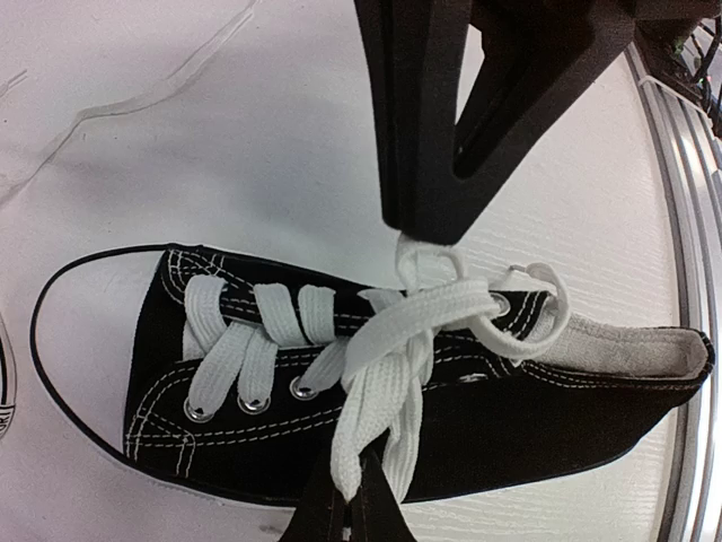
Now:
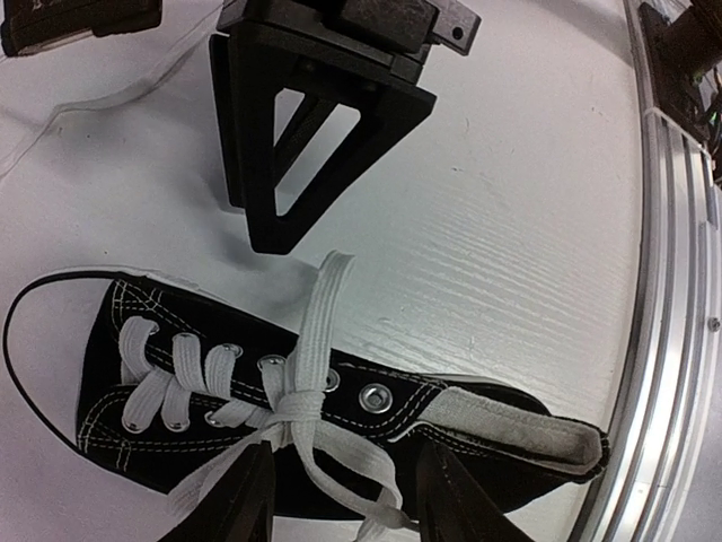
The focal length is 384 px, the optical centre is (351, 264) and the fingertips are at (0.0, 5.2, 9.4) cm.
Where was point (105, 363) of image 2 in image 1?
[162, 336]
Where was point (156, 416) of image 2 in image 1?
[230, 392]
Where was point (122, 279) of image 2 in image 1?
[175, 249]
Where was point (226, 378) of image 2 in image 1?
[327, 314]
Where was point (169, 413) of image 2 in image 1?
[248, 385]
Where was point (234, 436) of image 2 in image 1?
[324, 410]
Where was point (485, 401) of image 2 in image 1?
[584, 322]
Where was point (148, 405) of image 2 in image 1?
[220, 378]
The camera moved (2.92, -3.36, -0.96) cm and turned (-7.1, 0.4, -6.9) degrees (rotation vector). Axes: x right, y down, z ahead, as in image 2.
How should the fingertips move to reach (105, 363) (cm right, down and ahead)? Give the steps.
In image 1: (162, 336)
Lens distortion: too large to triangulate
Depth by eye ≈ 11.5 cm
Right of the camera ≈ -8.8 cm
Down from the camera ≈ 3.5 cm
From the fingertips = (right, down, depth) - fingertips = (-8.8, 3.5, 11.5) - (0.0, 5.2, 9.4) = (-8.8, -1.7, 2.1) cm
Would the fingertips close on that exact spot? no
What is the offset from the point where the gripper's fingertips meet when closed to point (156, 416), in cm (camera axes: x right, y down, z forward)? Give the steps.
In image 1: (230, 392)
Lens distortion: too large to triangulate
Depth by eye ≈ 11.6 cm
Right of the camera ≈ -6.8 cm
Down from the camera ≈ 5.3 cm
From the fingertips = (right, down, depth) - fingertips = (-6.8, 5.3, 11.6) - (0.0, 5.2, 9.4) = (-6.8, 0.1, 2.2) cm
Would the fingertips close on that exact spot? no
